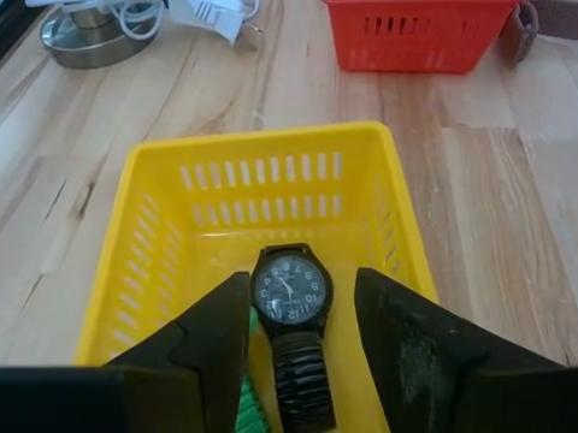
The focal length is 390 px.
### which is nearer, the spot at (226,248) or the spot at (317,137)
spot at (317,137)

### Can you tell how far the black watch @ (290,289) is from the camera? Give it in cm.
16.7

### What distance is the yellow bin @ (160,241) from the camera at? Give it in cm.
17.6

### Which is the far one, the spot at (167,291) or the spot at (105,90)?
spot at (105,90)

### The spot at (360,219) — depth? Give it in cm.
19.7

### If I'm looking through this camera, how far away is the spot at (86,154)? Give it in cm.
25.3

